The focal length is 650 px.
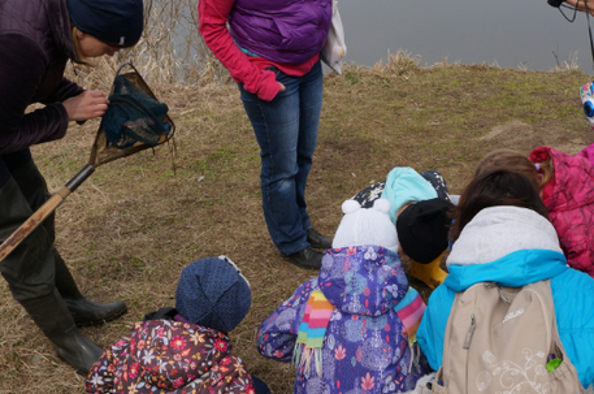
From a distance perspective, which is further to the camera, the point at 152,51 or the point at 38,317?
the point at 152,51

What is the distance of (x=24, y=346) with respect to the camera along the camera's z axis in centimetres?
287

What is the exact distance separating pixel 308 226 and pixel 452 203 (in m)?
0.93

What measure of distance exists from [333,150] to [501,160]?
231 cm

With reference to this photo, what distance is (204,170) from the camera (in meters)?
4.26

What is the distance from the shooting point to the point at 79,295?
293 centimetres

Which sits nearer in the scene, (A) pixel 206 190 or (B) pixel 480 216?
(B) pixel 480 216

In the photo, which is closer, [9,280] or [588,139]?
[9,280]

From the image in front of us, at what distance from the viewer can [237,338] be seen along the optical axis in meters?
2.76

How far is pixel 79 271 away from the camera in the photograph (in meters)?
3.34

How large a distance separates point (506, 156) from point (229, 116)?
325 centimetres

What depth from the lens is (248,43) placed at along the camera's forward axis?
105 inches

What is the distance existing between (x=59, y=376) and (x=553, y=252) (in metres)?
1.97

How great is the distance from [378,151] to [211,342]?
260 centimetres

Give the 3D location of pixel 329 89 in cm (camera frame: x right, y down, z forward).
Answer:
(27, -90, 541)

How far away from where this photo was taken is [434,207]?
2.33m

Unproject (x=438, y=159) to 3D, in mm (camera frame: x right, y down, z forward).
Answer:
(896, -238, 4053)

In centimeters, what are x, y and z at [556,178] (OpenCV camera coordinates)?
(93, -6, 226)

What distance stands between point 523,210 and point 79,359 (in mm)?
1822

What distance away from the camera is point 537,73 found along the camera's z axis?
18.0 feet

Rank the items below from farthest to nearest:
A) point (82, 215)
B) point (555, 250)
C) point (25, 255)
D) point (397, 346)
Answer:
point (82, 215) → point (25, 255) → point (397, 346) → point (555, 250)

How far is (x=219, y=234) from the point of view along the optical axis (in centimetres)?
352

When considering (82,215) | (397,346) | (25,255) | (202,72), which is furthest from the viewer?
(202,72)
